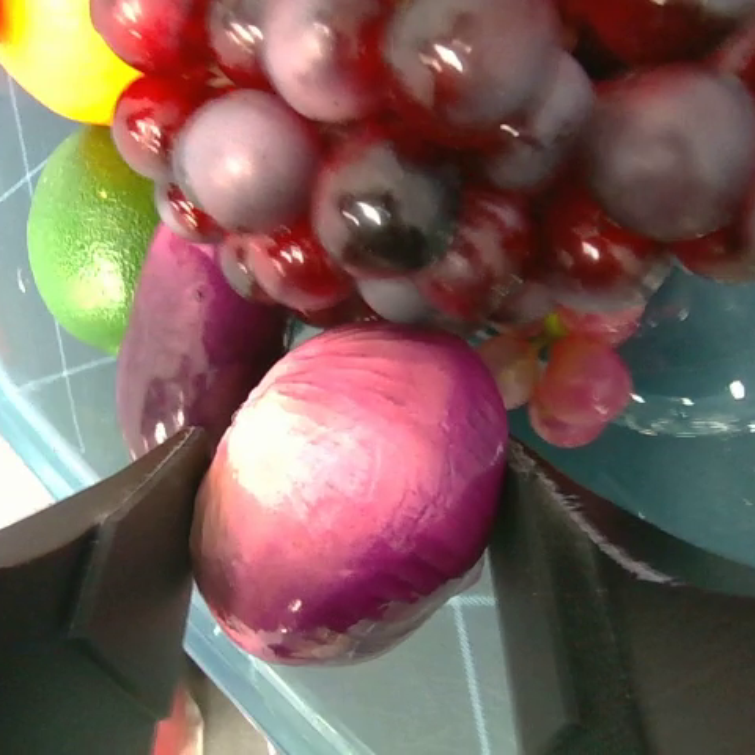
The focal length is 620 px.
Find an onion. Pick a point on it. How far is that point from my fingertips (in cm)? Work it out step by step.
Where the fingertips would meet: pixel (346, 451), depth ≈ 14.9 cm
Onion: pixel (346, 504), depth ≈ 9.7 cm
Ahead = object depth - fingertip depth = 9.7 - 14.9 = -5.2 cm
Right of the fingertips ≈ 0.1 cm
Down from the fingertips ≈ 0.2 cm
Distance = √(ahead² + right² + down²) = √((-5.2)² + 0.1² + 0.2²) = 5.2 cm
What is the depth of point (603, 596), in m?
0.08
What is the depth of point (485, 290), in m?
0.09
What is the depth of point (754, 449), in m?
0.14
